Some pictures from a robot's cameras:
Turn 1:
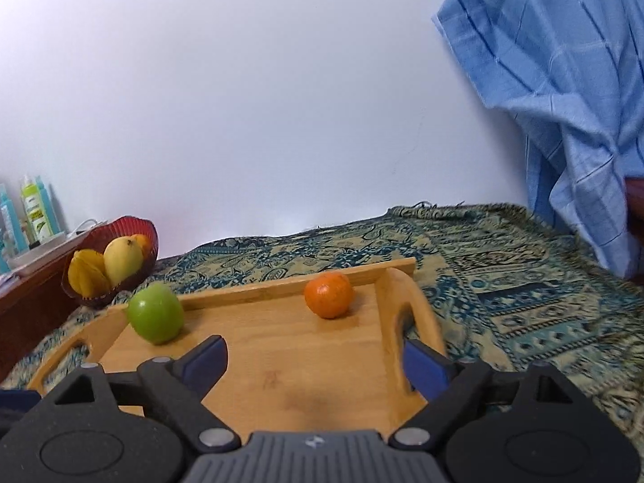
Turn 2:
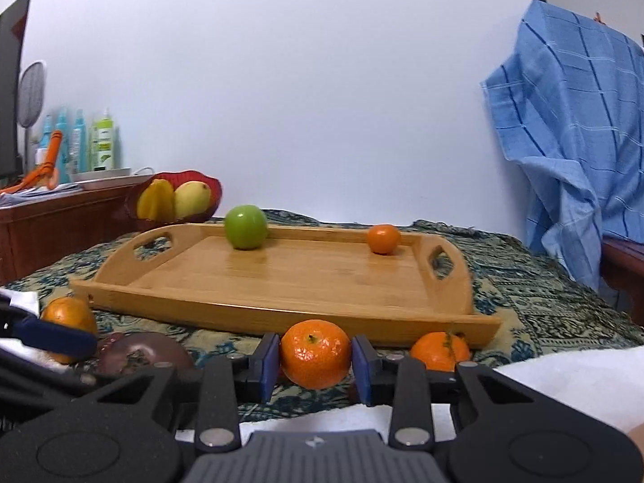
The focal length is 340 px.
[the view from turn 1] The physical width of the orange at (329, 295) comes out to 0.042 m.
